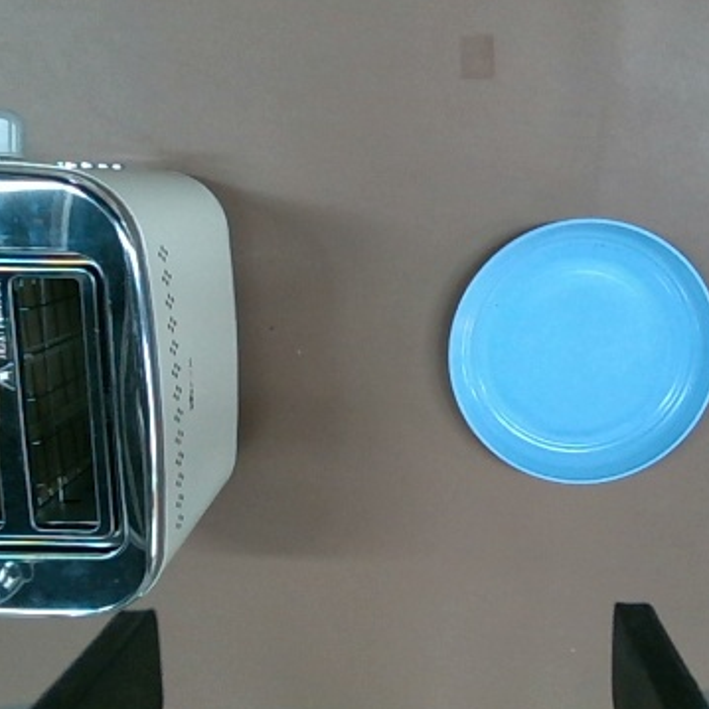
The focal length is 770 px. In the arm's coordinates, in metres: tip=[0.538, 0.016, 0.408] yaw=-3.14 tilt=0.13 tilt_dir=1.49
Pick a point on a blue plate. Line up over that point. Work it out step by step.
Blue plate: pixel (585, 326)
Spot straight below the gripper: (432, 298)
Gap right in the image ≈ 0.113 m
Gap up in the image ≈ -0.022 m
Image right, in the arm's axes = (cos(yaw), sin(yaw)) = (cos(-3.14), sin(-3.14)) = (-1.000, -0.002)
Image up, in the arm's axes = (-sin(yaw), cos(yaw)) = (0.002, -1.000)
Move = gap right × image right + gap up × image up = 0.113 × (-1.000, -0.002) + (-0.022) × (0.002, -1.000) = (-0.113, 0.022) m
Target = tip + move = (0.538, 0.016) + (-0.113, 0.022) = (0.425, 0.038) m
Distance to move = √((-0.113)² + 0.022²) = 0.115 m
Lined up already (within 0.02 m)? 0.115 ≥ 0.02, so no
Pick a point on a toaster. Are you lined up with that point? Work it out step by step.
Toaster: pixel (99, 261)
Spot straight below the gripper: (432, 298)
Gap right in the image ≈ -0.163 m
Gap up in the image ≈ 0.052 m
Image right, in the arm's axes = (cos(yaw), sin(yaw)) = (cos(-3.14), sin(-3.14)) = (-1.000, -0.002)
Image up, in the arm's axes = (-sin(yaw), cos(yaw)) = (0.002, -1.000)
Move = gap right × image right + gap up × image up = -0.163 × (-1.000, -0.002) + 0.052 × (0.002, -1.000) = (0.163, -0.052) m
Target = tip + move = (0.538, 0.016) + (0.163, -0.052) = (0.701, -0.036) m
Distance to move = √(0.163² + (-0.052)²) = 0.171 m
Lined up (within 0.02 m)? 0.171 ≥ 0.02, so no
